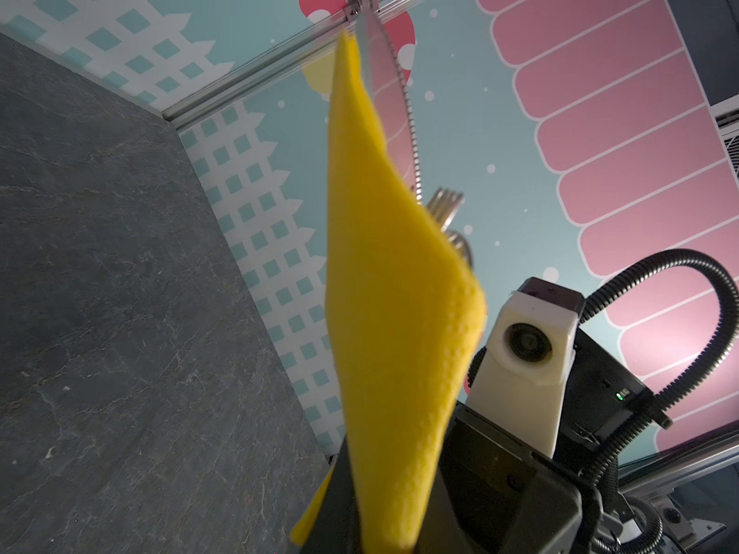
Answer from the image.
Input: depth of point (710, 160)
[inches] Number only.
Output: 21.5
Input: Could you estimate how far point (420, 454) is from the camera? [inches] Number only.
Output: 2.4
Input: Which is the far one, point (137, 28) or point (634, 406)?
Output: point (137, 28)
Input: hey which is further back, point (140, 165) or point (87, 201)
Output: point (140, 165)
